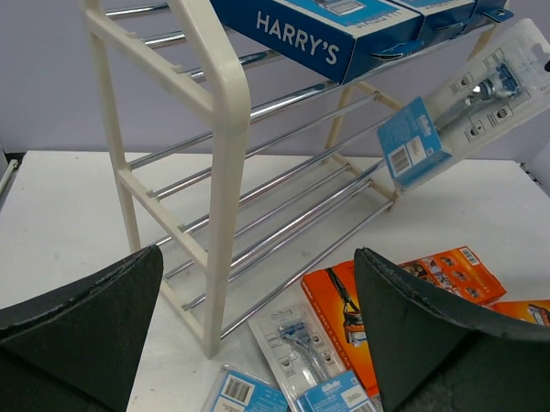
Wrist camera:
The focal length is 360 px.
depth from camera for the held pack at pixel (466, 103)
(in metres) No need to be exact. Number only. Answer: 0.39
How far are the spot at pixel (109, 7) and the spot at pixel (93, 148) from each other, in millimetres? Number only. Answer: 265
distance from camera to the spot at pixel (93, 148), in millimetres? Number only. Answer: 684
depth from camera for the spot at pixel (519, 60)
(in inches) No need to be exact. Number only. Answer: 14
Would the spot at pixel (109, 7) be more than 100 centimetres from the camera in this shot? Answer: no
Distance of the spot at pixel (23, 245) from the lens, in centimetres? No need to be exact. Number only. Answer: 52
